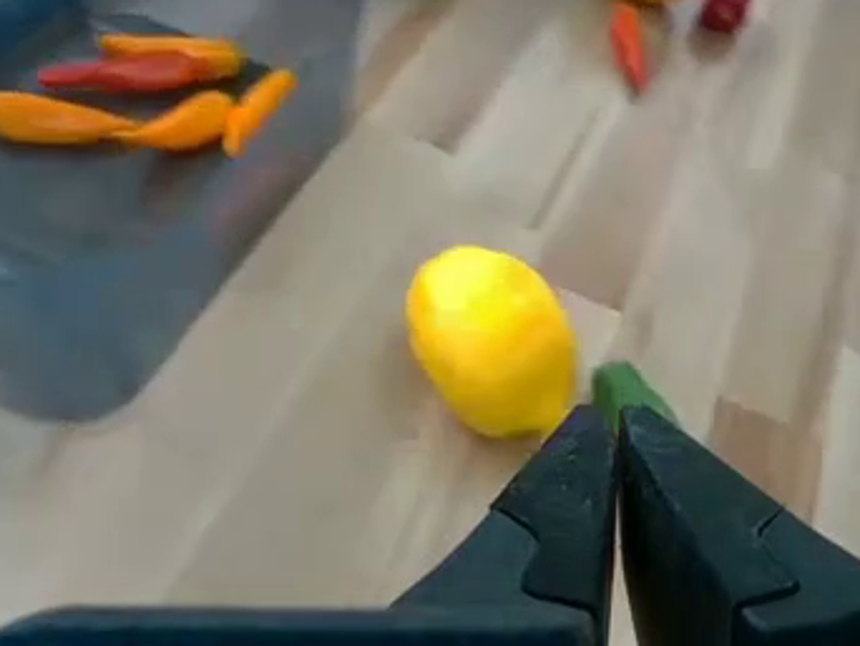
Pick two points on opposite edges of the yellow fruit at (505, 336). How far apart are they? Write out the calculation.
Actual size ≈ 4.7 cm
Opposite edges: (433, 383), (559, 302)
Size in pixels = √((559 - 433)² + (383 - 302)²) = 150 px
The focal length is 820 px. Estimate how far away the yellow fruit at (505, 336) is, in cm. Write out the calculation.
Depth = focal length · actual size / size in pixels = 820 · 4.7 / 150 = 25.7 cm
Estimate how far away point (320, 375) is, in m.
0.274
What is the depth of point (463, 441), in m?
0.271
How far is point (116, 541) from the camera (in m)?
0.229
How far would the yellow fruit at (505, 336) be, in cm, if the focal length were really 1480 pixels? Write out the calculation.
Depth = focal length · actual size / size in pixels = 1480 · 4.7 / 150 = 46.4 cm
